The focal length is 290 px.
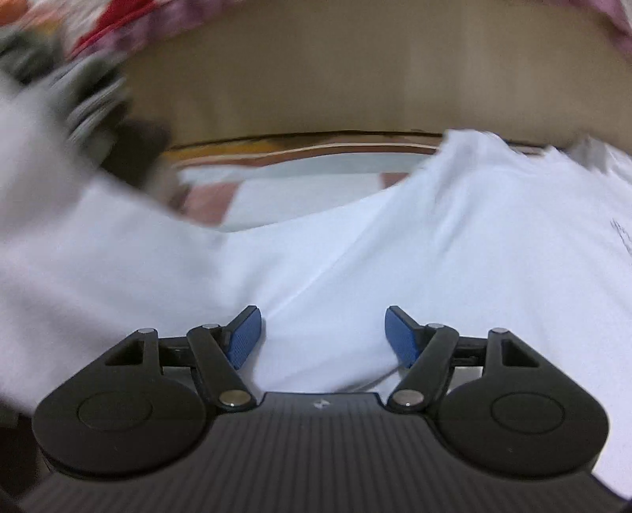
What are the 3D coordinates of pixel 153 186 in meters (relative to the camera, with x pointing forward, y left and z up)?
(0.217, 0.140, 0.053)

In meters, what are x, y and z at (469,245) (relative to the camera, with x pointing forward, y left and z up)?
(0.210, -0.115, 0.003)

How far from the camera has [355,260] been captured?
0.208 meters

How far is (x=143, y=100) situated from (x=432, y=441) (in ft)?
1.480

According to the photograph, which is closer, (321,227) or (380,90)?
(321,227)

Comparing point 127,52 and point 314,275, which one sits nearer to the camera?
point 314,275

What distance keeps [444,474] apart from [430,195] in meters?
0.239

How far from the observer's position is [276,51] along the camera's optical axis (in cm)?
27.2

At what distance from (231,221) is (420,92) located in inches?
9.77

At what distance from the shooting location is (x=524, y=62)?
0.749ft

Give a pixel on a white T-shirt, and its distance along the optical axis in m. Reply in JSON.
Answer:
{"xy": [435, 253], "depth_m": 0.208}

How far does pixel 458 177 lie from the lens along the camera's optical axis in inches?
10.23

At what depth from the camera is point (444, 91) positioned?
282 mm

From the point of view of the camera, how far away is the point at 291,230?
0.771ft

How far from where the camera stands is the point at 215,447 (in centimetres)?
4.5

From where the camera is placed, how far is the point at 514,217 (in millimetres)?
223

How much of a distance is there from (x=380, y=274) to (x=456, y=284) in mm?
54

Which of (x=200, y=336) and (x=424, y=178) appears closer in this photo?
(x=200, y=336)
